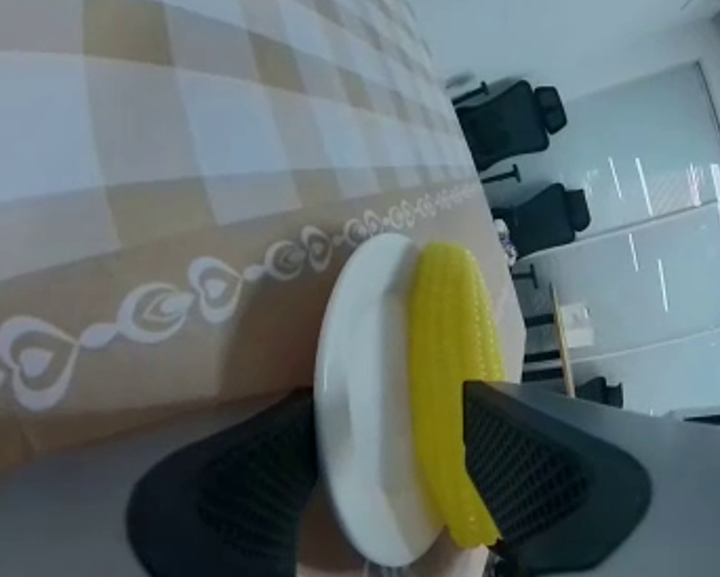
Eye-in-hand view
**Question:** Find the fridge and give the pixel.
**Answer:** not in view

**Question:** plate visible? Yes or no?
**Answer:** yes

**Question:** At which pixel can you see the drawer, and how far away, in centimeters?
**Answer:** drawer not visible

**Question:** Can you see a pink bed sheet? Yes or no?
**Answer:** no

